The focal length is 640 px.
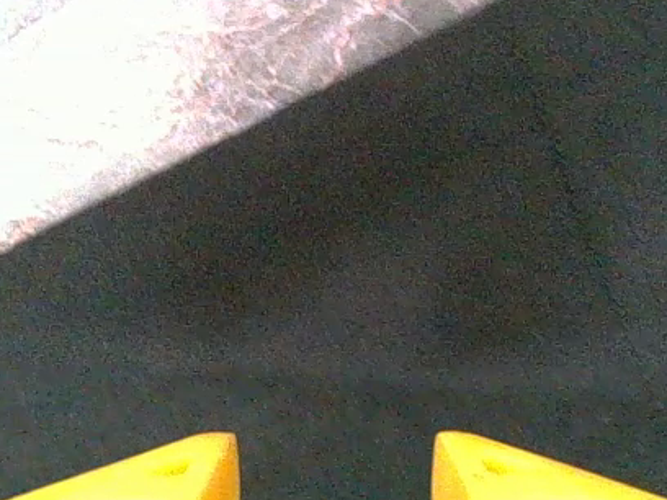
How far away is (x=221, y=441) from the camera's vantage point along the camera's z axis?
8.7 centimetres

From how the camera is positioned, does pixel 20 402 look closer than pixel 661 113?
No

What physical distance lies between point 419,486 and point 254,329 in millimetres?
46

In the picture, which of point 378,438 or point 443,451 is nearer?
point 443,451

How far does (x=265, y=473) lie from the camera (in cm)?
13.0

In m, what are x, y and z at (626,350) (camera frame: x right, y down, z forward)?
(0.054, 0.018, 0.117)

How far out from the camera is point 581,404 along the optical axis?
0.399ft

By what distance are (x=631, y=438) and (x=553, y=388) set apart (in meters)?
0.019

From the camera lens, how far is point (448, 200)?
109 millimetres

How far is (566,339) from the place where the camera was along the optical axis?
0.117 meters

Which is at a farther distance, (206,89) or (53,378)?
(53,378)

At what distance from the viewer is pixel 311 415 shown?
0.125m

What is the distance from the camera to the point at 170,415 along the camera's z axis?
12.6 centimetres

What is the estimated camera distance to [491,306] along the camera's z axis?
0.379ft

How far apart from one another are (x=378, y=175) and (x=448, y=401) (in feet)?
0.151

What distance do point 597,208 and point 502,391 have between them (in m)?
0.038

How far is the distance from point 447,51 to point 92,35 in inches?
2.26

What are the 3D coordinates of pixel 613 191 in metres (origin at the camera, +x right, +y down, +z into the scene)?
(0.047, -0.010, 0.107)

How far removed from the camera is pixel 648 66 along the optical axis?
0.100 meters

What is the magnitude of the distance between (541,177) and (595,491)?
5.2 cm

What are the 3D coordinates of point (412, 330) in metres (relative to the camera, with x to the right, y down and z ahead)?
(0.015, 0.015, 0.118)
